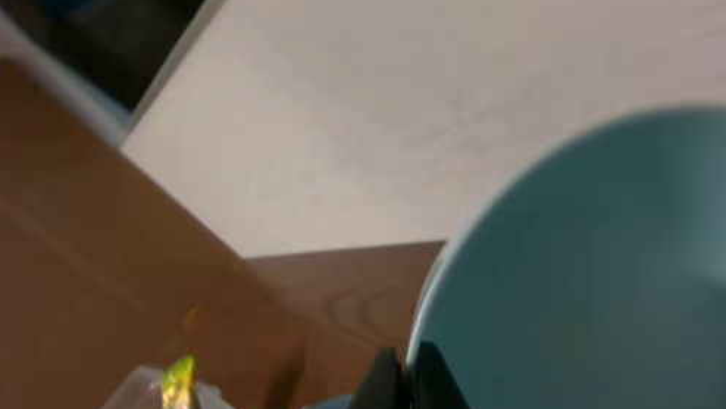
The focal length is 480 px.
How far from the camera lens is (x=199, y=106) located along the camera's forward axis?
683 mm

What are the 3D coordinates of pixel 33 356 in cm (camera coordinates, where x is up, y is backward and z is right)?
(-28.0, -90.8, -60.5)

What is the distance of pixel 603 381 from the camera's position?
0.420 ft

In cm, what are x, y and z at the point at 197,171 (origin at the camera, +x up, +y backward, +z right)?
(5.9, -87.7, -29.5)

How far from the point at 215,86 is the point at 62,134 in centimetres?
53.9

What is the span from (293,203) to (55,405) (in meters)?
0.622

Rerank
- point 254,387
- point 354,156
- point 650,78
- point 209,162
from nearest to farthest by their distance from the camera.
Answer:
point 650,78
point 354,156
point 254,387
point 209,162

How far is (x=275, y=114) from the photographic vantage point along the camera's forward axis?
0.585 m

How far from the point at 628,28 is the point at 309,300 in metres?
0.565

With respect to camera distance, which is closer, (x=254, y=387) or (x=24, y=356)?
(x=254, y=387)

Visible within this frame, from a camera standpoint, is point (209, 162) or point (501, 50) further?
point (209, 162)

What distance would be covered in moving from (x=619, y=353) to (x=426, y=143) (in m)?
0.351

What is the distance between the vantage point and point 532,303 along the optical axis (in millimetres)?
124

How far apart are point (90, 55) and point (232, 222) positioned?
38.5 centimetres

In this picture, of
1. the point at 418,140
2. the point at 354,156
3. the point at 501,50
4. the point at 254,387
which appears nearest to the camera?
the point at 501,50

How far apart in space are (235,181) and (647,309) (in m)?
0.745

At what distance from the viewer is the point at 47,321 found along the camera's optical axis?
0.926m

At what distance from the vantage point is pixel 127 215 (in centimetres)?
102.1

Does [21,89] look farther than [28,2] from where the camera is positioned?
Yes

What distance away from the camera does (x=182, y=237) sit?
108.0 cm

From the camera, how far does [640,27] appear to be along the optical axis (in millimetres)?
275

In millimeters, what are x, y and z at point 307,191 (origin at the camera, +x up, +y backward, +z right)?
(18, -691, -77)

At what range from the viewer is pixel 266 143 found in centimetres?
65.2
